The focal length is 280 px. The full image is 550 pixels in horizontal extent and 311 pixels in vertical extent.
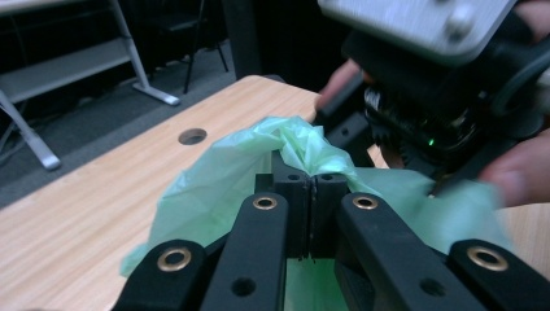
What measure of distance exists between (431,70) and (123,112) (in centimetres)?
208.8

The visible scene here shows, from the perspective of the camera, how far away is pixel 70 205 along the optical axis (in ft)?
1.259

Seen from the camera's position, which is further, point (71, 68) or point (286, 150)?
point (71, 68)

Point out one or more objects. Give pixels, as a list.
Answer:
- bag [214, 188]

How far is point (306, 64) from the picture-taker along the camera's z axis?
1419mm

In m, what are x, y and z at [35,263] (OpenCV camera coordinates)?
(-0.272, 0.123, 0.318)

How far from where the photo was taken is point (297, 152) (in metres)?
0.099

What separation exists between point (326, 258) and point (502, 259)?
1.76 inches

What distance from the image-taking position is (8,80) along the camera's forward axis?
151.2 centimetres

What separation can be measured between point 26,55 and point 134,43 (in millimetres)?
637

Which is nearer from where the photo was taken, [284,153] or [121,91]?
[284,153]

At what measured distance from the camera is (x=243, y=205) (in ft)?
0.237

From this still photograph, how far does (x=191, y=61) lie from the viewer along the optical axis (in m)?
2.055

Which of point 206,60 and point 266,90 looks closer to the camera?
point 266,90

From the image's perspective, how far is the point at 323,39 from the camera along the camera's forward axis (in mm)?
1292

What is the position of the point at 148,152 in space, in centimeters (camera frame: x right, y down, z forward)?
(-21.0, -0.6, 46.6)

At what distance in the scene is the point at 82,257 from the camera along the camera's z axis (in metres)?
0.321

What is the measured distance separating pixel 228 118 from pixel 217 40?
6.863 ft
